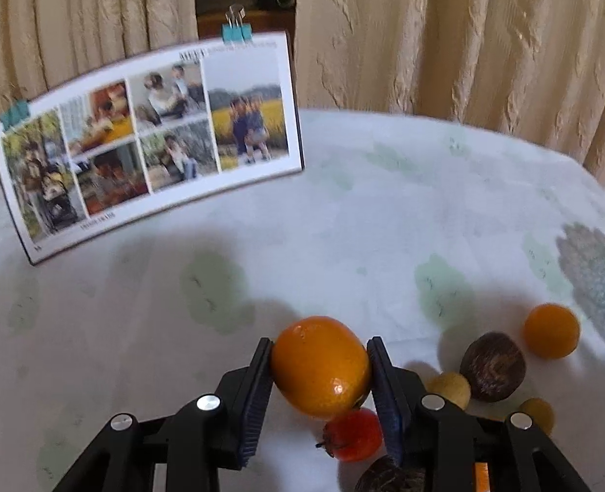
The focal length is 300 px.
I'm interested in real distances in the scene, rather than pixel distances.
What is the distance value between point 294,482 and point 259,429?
2.32 inches

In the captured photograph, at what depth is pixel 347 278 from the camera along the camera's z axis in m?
0.196

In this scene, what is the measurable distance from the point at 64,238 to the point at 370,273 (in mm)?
266

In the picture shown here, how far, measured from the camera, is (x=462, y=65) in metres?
0.446

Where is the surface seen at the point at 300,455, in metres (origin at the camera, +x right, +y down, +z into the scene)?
(-0.003, 0.098, 0.117)

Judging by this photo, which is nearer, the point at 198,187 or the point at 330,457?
the point at 330,457

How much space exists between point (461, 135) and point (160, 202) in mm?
392

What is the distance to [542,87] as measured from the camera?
0.525 meters

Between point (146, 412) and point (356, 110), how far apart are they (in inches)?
23.90

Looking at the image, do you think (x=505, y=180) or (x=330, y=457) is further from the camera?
(x=505, y=180)

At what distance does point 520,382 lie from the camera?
0.121 meters

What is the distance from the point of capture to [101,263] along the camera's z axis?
0.204 meters

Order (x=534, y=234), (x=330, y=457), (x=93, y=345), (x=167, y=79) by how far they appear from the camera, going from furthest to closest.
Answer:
(x=534, y=234)
(x=167, y=79)
(x=93, y=345)
(x=330, y=457)

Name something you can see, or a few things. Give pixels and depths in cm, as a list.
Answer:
- table (373,220): 24.0 cm
- photo calendar (148,142): 22.1 cm
- small orange (551,330): 13.2 cm
- red tomato (353,435): 10.7 cm

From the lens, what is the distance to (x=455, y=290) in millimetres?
188

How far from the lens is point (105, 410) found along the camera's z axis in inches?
4.87

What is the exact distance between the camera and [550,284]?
191mm

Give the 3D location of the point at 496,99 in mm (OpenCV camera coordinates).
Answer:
(436, -350, 526)
